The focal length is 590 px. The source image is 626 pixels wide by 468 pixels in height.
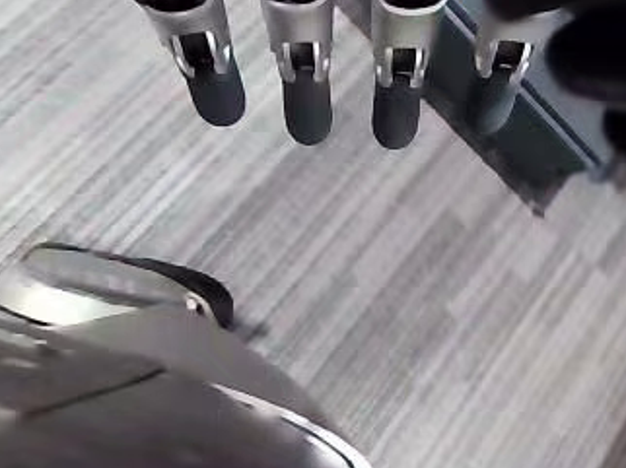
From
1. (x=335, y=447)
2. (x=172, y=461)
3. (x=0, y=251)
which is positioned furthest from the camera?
(x=0, y=251)

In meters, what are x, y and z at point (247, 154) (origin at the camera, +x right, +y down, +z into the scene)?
(-0.062, -0.077, 0.594)

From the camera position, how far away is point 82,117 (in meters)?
0.566

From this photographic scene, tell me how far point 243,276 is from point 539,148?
0.321 meters

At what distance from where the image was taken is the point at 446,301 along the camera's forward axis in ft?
2.004

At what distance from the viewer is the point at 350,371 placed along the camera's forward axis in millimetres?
575

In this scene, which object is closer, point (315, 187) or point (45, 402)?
point (45, 402)

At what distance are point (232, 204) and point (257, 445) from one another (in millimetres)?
437

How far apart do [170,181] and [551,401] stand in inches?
18.11

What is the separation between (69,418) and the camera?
13.5 cm

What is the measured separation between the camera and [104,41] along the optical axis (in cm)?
58.2

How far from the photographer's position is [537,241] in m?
0.650

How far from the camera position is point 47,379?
0.487ft

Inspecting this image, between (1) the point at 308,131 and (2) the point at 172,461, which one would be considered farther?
(1) the point at 308,131

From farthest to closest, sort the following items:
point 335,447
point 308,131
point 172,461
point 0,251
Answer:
point 0,251 > point 335,447 > point 308,131 > point 172,461

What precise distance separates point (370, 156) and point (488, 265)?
17.6cm

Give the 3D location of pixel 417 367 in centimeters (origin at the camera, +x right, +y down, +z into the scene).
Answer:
(10.7, 13.8, 59.0)

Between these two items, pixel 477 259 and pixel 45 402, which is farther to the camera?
pixel 477 259

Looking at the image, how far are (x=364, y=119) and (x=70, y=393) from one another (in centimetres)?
52.3

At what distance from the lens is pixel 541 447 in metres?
0.606

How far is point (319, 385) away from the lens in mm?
566

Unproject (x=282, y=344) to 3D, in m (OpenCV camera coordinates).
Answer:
(-0.028, 0.107, 0.566)

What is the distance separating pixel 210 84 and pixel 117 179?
441mm
